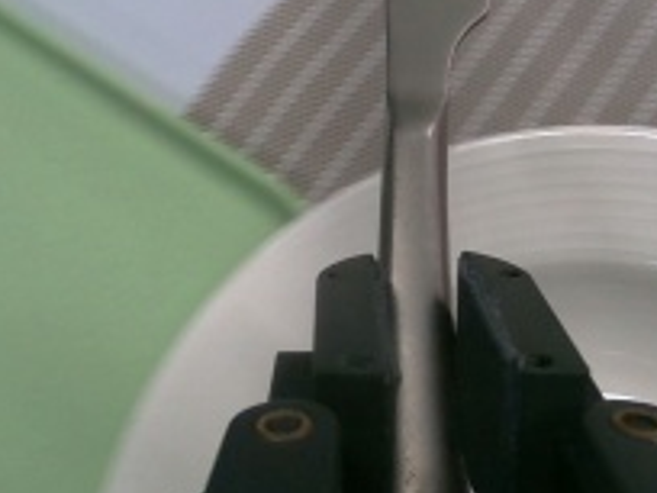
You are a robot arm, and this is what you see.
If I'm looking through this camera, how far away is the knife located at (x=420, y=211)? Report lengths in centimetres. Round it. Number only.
13
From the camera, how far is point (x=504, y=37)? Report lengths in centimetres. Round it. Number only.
21
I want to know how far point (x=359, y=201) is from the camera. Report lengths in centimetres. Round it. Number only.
16
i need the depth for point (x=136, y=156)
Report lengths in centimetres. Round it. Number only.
22
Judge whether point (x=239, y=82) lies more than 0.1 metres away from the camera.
yes
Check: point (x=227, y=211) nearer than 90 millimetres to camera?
no
